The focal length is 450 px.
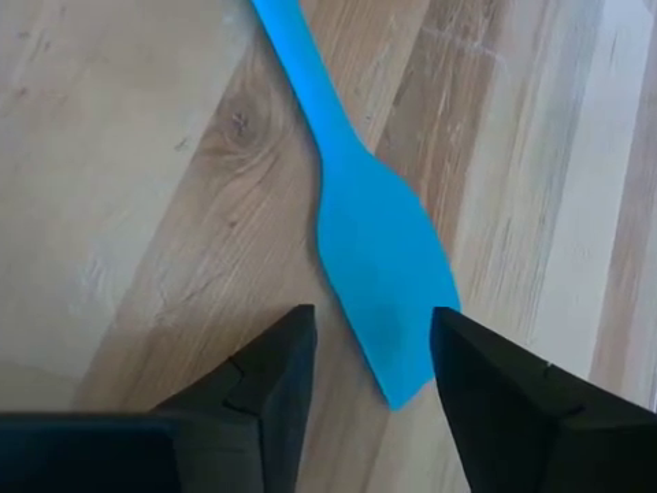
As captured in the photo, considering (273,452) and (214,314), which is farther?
(214,314)

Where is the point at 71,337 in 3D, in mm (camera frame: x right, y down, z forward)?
(-50, 18, 87)

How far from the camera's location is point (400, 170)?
0.435ft

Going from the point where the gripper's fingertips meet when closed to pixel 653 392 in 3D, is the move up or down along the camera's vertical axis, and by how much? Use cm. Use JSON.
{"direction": "down", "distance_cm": 5.1}

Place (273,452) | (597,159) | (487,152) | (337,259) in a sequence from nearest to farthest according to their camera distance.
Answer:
1. (273,452)
2. (337,259)
3. (487,152)
4. (597,159)

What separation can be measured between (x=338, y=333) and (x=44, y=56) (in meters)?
0.09

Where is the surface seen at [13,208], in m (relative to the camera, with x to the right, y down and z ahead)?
(-0.059, -0.007, 0.083)

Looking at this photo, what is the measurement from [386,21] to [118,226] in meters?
0.10

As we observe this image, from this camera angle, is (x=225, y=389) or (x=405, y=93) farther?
(x=405, y=93)

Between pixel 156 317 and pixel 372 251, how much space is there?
2.33 inches

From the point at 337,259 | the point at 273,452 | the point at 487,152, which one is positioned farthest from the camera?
the point at 487,152

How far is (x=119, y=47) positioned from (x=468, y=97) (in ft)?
0.35

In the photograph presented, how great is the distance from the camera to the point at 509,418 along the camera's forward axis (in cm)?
6.5

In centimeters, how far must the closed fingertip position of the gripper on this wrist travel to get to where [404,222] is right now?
3.7

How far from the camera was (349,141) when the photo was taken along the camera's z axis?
12.3 centimetres

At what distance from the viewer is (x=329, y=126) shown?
120 mm

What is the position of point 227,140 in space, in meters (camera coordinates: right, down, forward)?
(-0.024, -0.025, 0.106)

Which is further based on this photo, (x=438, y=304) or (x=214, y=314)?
(x=438, y=304)

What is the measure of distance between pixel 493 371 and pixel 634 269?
0.18 metres

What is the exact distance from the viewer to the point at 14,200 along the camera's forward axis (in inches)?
3.28

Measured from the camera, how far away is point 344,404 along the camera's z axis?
0.12 meters

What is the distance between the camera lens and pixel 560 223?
0.574ft

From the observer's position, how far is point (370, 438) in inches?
4.85

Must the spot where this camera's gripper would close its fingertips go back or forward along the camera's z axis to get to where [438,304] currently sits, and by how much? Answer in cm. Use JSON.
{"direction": "forward", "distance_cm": 2.8}

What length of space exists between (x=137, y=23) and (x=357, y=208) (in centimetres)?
6.8

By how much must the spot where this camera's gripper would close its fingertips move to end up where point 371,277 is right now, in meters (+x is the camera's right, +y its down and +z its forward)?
(0.000, -0.011, 0.016)

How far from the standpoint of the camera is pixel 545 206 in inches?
6.71
